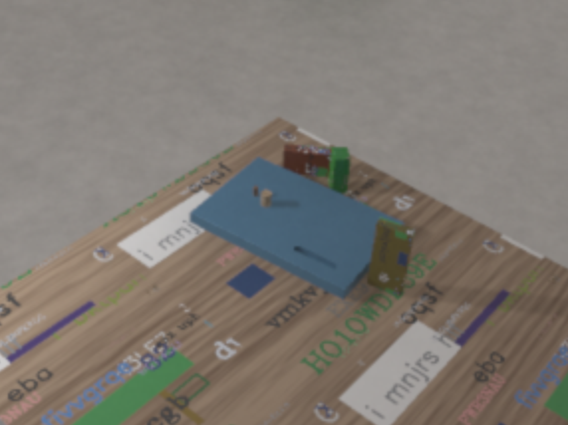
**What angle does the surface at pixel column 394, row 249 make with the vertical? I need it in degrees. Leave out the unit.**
0

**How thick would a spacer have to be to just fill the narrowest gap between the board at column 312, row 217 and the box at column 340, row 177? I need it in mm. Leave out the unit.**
8

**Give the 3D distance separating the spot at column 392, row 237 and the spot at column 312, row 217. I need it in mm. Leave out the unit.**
139

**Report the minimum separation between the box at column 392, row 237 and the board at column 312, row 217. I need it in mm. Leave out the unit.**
7

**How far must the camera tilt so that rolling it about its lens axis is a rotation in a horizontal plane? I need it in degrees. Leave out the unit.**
50

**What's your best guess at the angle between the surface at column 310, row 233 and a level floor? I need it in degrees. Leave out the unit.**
0

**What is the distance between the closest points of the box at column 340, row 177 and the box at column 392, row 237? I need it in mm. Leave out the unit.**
146

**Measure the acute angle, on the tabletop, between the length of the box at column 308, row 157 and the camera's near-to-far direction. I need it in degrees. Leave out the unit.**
87

